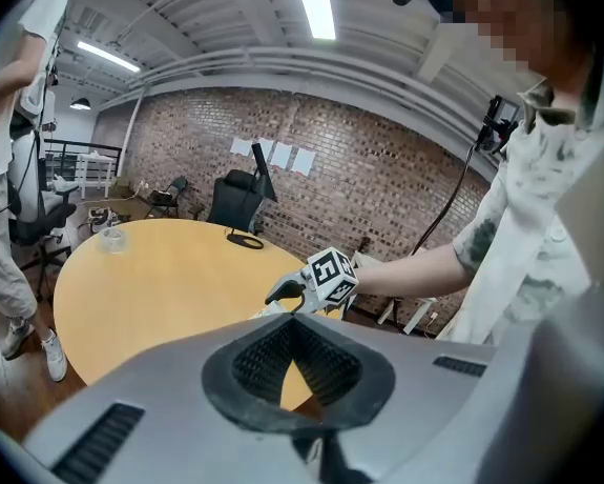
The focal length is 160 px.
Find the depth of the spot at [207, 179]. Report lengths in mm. 1958 millimeters
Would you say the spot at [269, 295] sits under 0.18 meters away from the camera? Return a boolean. False
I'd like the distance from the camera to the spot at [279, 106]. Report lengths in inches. 63.6 inches
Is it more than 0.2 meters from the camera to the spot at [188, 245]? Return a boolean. True
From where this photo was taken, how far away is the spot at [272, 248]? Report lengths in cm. 91.2 centimeters
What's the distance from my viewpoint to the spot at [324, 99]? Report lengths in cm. 152.5 centimeters
